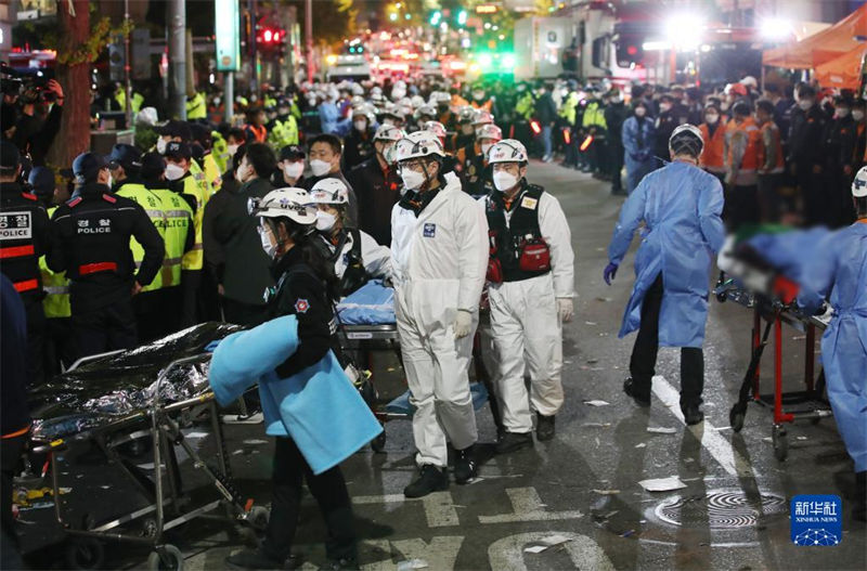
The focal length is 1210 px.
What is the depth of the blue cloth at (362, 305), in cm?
794.1
